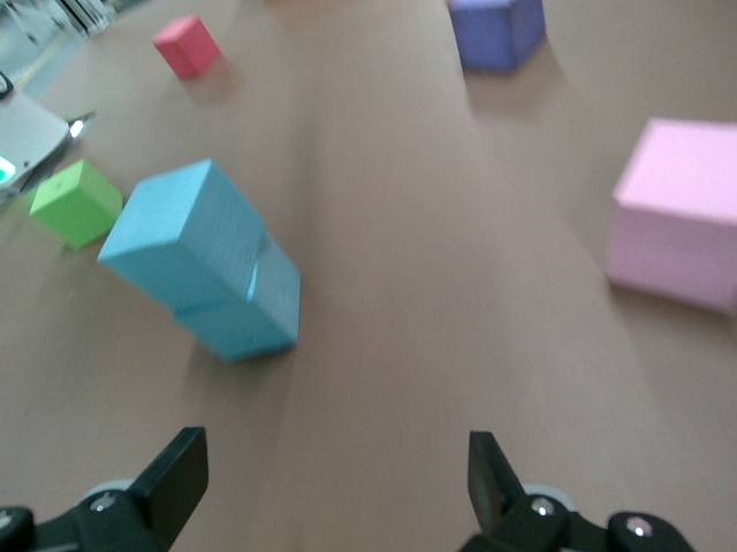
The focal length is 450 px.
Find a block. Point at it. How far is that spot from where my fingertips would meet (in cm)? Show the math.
Where the fingertips would meet: pixel (342, 439), depth ≈ 16.4 cm
Block: pixel (674, 240), depth ≈ 21.0 cm
Ahead = object depth − fingertip depth = 21.0 − 16.4 = 4.6 cm
Right of the fingertips ≈ 15.5 cm
Down from the fingertips ≈ -7.7 cm
Distance = √(ahead² + right² + down²) = √(4.6² + 15.5² + (-7.7)²) = 17.9 cm
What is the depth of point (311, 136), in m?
0.471
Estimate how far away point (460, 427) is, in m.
0.237
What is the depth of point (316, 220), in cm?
38.4
